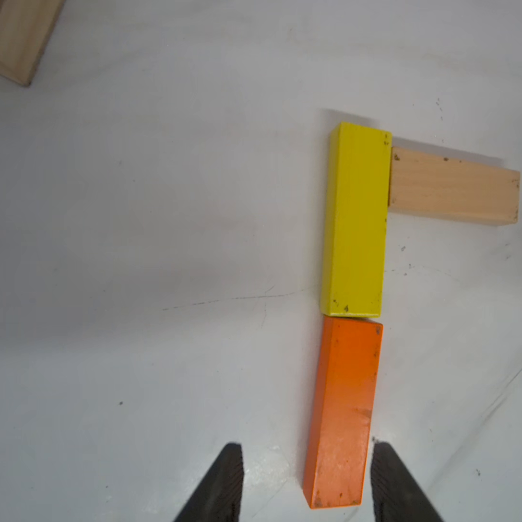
- grip width for the beige plank @ x=452, y=187: 0.031 m
- lens-to-orange plank @ x=344, y=414 distance: 0.161 m
- depth at the yellow plank @ x=355, y=220: 0.158 m
